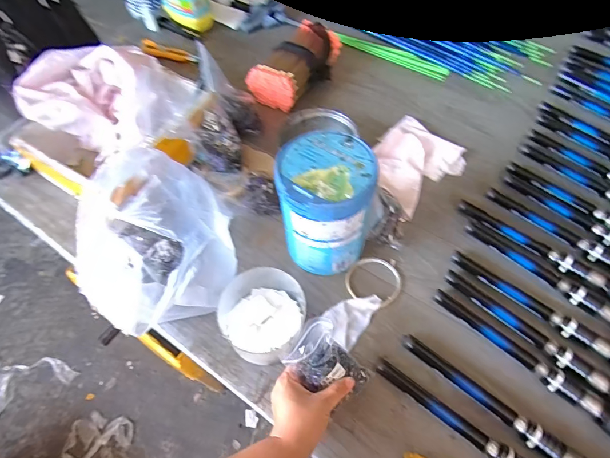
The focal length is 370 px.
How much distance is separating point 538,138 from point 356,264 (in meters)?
0.441

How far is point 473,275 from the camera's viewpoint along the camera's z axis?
0.561 meters

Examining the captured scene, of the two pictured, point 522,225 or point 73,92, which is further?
point 73,92

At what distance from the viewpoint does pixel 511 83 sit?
2.646 ft

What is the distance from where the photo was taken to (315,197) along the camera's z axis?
44.2 cm

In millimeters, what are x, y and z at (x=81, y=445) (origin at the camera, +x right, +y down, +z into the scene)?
(-692, 670, 1157)

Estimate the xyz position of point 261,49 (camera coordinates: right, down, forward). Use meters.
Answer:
(-0.107, -0.443, 0.923)

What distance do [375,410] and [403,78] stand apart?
69.5 centimetres

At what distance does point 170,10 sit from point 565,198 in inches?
39.57

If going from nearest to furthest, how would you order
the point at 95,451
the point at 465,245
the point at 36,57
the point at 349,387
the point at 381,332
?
the point at 349,387 → the point at 381,332 → the point at 465,245 → the point at 36,57 → the point at 95,451

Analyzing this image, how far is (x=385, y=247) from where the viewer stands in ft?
1.978

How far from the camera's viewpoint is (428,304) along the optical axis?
1.810 feet

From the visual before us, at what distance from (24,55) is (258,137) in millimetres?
438

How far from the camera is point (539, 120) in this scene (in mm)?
736

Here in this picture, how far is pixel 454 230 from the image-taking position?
0.608m

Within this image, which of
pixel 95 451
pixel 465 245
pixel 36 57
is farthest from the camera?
pixel 95 451

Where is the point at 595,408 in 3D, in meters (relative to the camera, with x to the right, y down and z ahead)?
(0.349, 0.215, 0.448)

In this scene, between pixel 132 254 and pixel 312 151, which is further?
pixel 132 254

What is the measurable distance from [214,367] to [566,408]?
0.453 meters

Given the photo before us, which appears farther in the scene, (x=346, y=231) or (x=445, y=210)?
(x=445, y=210)

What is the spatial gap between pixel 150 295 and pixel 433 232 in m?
0.458

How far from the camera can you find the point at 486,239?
0.597 meters

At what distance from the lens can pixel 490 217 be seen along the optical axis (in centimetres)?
61.7
